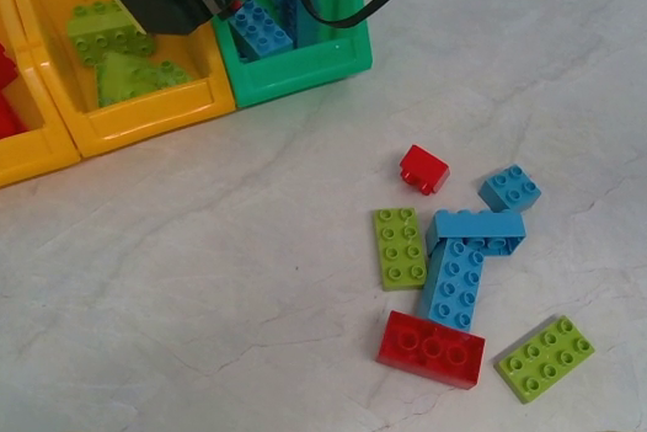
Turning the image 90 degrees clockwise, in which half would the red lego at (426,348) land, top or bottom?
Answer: Bottom.
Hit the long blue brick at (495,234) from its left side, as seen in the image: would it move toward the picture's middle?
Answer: No.
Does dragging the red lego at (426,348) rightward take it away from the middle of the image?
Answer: Yes.
